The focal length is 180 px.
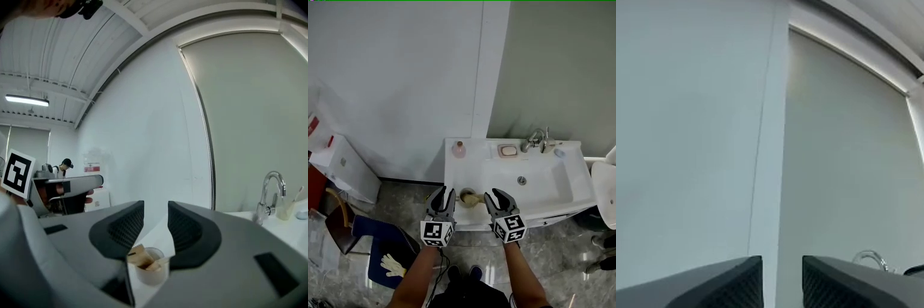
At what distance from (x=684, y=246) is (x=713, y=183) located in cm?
20.1

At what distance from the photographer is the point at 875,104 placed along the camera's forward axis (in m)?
1.346

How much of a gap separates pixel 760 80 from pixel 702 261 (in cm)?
70.5

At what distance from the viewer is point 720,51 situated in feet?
2.428

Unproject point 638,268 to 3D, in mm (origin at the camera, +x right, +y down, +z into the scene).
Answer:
(-364, 299, 376)

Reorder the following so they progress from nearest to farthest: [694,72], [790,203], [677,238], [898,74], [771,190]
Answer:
[677,238]
[771,190]
[694,72]
[790,203]
[898,74]

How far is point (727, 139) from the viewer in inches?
23.74

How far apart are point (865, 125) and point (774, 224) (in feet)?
3.331

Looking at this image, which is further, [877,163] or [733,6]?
[877,163]

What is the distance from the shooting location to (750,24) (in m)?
0.887

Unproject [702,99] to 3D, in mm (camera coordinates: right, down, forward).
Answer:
(-242, -197, 625)

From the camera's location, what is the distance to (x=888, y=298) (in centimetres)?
4.6

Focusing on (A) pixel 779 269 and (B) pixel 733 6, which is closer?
(A) pixel 779 269

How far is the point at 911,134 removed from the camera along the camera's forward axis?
144.7 centimetres

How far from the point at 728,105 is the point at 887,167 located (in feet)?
3.700

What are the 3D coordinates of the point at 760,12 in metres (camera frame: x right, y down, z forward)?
(-0.074, -0.871, 0.968)

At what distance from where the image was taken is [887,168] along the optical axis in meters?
1.124

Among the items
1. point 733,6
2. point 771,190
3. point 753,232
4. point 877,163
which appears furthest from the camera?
point 877,163

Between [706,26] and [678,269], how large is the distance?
0.999 metres

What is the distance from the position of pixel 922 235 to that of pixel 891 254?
18.54 inches

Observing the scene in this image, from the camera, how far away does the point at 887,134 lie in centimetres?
126.6

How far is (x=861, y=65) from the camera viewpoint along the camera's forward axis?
1.474 meters

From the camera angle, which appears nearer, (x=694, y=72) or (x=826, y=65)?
(x=694, y=72)
